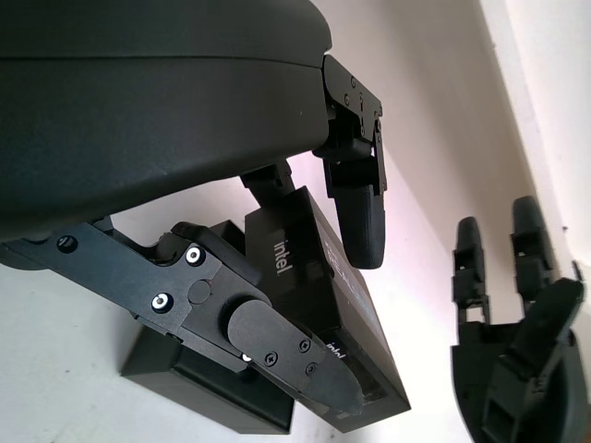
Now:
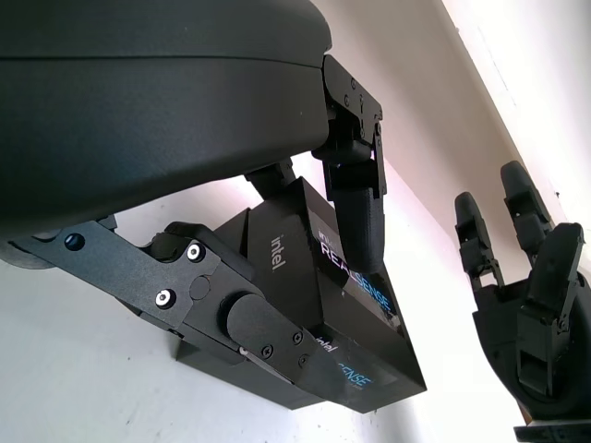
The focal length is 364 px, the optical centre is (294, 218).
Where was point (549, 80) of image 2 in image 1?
[581, 113]
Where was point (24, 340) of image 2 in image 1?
out of view
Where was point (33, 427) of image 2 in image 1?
out of view
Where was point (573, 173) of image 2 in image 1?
[588, 212]
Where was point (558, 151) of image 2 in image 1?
[576, 187]
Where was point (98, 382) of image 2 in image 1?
[24, 397]
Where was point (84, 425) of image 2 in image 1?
out of view
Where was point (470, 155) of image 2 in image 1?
[484, 177]
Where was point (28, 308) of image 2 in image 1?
out of view
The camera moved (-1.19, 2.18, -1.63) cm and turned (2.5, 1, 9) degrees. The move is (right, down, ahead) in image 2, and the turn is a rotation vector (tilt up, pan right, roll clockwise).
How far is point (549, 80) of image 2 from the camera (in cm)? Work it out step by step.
Same point in image 1: (581, 113)
Lens distortion: small
With the camera's turn undone = (581, 113) rotated by (-2.5, -1, -9) degrees = (549, 89)
Disparity in y = 89 − 80 = 9 px, too small to triangulate
Depth by eye ≈ 61.5 cm
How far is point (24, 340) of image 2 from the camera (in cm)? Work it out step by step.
Same point in image 1: out of view, so can't triangulate
Depth by eye ≈ 13.6 cm
